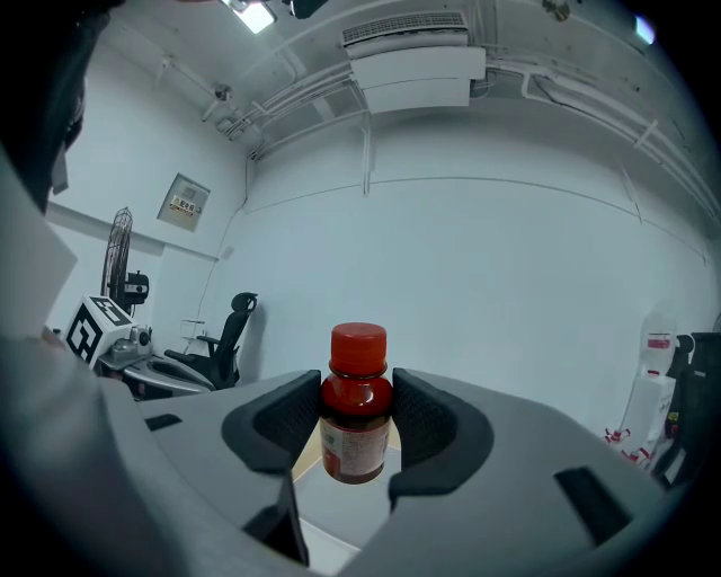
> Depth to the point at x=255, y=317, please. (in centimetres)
141.0 cm
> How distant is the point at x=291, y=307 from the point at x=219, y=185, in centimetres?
183.6 cm
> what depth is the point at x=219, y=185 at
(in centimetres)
153.8 cm
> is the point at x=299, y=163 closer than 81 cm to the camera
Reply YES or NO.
NO
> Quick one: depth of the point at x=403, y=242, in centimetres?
102.7 cm
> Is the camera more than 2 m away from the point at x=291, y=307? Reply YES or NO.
NO
